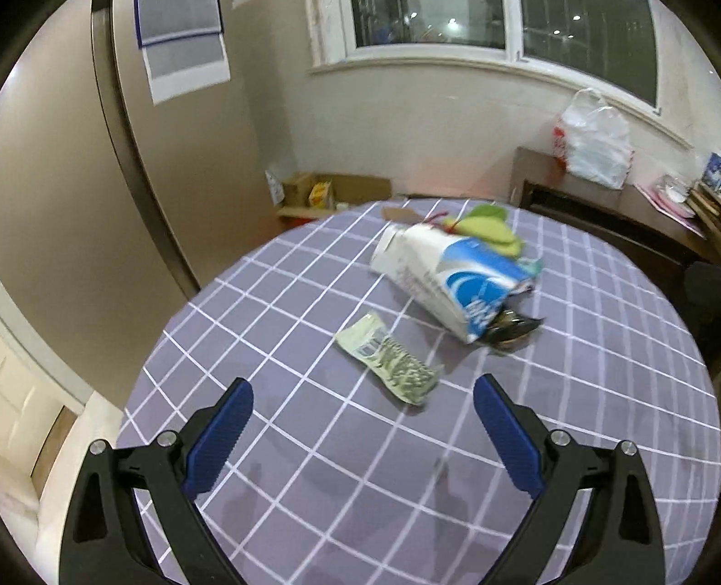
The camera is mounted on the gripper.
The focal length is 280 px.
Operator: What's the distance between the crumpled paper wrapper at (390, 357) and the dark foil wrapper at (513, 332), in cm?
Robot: 8.5 cm
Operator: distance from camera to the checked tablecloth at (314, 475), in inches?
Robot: 5.0 in
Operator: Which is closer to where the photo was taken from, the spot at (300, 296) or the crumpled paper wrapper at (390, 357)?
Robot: The crumpled paper wrapper at (390, 357)
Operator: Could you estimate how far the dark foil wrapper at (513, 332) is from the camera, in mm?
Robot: 166 mm
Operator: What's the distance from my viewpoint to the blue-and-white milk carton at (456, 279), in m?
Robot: 0.184 m
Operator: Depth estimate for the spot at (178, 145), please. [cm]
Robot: 55.9 cm
